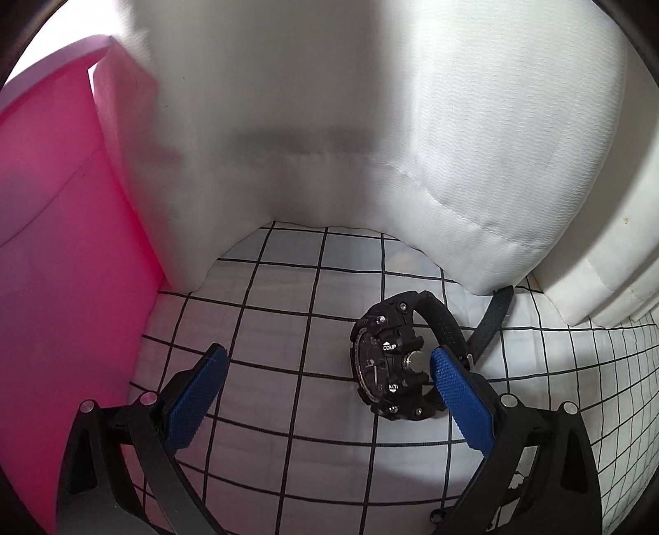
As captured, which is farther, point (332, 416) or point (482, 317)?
point (482, 317)

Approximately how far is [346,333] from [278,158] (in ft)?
0.456

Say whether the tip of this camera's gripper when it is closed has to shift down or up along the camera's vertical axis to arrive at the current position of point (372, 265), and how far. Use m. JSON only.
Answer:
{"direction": "up", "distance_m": 0.044}

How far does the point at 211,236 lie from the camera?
0.186 metres

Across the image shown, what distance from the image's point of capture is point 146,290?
162 mm

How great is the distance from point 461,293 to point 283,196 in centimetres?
17.9

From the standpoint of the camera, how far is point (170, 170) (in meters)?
0.110

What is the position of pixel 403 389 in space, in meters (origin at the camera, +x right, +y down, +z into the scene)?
(0.041, 0.062, 0.125)

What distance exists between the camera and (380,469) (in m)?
0.141

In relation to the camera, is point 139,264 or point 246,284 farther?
point 246,284

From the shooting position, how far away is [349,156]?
160 millimetres

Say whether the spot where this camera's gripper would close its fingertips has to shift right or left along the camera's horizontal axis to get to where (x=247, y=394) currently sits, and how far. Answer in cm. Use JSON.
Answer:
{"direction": "left", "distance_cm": 6.0}

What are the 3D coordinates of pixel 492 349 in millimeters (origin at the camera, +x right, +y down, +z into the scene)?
(146, 66, 186)

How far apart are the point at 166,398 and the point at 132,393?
15.6cm

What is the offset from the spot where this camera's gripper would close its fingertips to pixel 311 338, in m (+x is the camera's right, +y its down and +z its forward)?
(-0.013, 0.013, 0.059)

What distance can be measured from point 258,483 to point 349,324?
0.146 m

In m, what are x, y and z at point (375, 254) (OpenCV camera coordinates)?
(0.042, -0.019, 0.228)

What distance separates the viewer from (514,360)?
7.09 inches

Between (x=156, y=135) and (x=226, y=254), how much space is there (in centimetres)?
14.3

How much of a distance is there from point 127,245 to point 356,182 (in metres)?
0.174

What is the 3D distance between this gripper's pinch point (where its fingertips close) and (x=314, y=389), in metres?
0.064

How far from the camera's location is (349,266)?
0.222m

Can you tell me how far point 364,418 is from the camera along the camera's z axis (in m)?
0.161

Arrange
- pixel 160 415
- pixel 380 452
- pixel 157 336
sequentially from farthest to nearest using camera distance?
pixel 157 336 → pixel 380 452 → pixel 160 415

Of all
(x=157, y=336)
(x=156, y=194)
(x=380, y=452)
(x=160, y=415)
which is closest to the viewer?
(x=160, y=415)

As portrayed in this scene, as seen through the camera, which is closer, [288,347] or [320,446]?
[320,446]

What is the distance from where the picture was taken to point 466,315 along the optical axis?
0.201 meters
